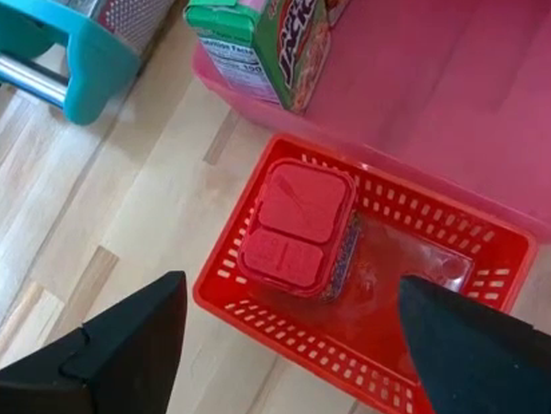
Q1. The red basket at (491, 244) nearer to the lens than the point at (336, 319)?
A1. yes

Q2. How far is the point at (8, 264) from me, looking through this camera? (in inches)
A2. 13.7 in

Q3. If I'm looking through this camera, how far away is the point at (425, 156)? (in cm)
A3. 29.6 cm

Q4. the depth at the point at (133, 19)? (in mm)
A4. 322 mm

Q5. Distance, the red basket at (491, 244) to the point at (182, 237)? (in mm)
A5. 203 mm

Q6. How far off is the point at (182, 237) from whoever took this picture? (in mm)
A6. 320 mm

